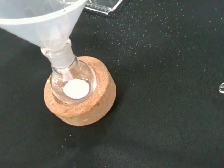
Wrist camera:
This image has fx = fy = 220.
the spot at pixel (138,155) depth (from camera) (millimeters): 210
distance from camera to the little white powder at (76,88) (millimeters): 225
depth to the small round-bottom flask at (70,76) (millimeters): 215
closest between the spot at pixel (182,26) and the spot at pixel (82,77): spot at pixel (82,77)
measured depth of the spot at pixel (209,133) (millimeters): 203
